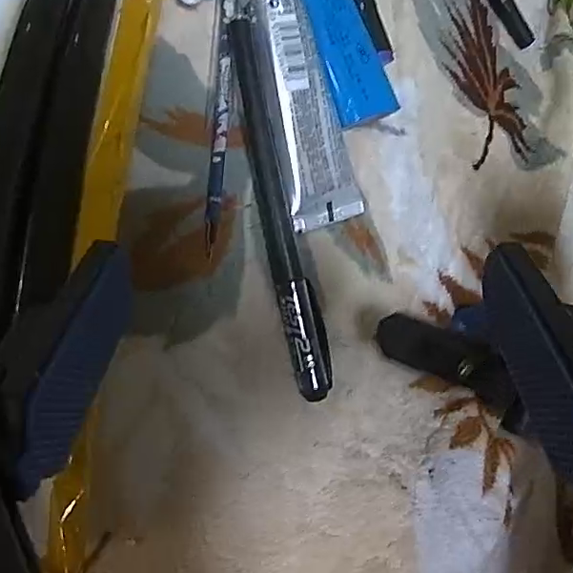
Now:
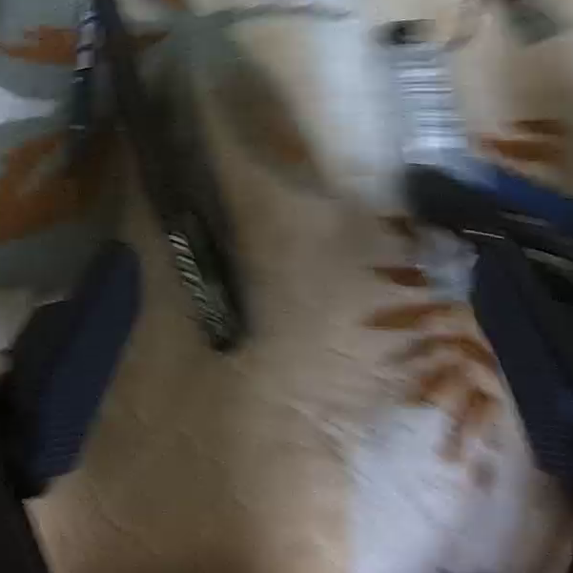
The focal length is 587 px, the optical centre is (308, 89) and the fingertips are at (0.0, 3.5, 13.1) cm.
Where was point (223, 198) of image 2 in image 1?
[318, 274]
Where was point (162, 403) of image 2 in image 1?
[265, 445]
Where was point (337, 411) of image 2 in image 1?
[399, 452]
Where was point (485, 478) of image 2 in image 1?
[504, 518]
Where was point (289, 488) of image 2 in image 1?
[364, 516]
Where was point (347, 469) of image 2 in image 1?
[411, 498]
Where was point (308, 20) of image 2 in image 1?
[377, 133]
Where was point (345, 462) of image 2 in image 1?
[409, 493]
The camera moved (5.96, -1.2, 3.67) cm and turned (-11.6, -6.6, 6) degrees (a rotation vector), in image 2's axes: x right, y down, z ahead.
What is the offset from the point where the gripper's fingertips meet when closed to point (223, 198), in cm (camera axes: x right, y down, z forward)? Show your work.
Match in image 1: (318, 274)
Lens distortion: small
With the camera's turn undone = (318, 274) rotated by (11.6, 6.6, -6) degrees = (397, 145)
Shift in x = 397 - 223 = 174 px
Pixels from centre = 397 - 308 = 89 px
Depth = (focal length * move right - pixels from centre * move ahead) / shift = (587 * 5.96 - 89 * 3.67) / 174 = (3498.52 - 326.63) / 174 = 3171.89 / 174 = 18.2 cm
Right of the camera = (x - centre x) * depth / focal length = (223 - 308) * 18.2 / 587 = -2.6 cm
Down from the camera = (y - centre y) * depth / focal length = (198 - 89) * 18.2 / 587 = 3.4 cm
From the fingertips = (right, down, depth) - fingertips = (-2.6, 3.4, 18.2) - (0.0, 3.5, 13.1) = (-2.6, -0.1, 5.1) cm
If I closed now, would that point be between the fingertips? no
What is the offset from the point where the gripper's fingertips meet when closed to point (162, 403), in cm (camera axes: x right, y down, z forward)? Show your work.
Match in image 1: (265, 445)
Lens distortion: too large to triangulate
Estimated depth ≈ 15.1 cm
Right of the camera ≈ -4.3 cm
Down from the camera ≈ 9.2 cm
From the fingertips = (right, down, depth) - fingertips = (-4.3, 9.2, 15.1) - (0.0, 3.5, 13.1) = (-4.3, 5.7, 2.0) cm
If I closed now, would that point be between the fingertips? no
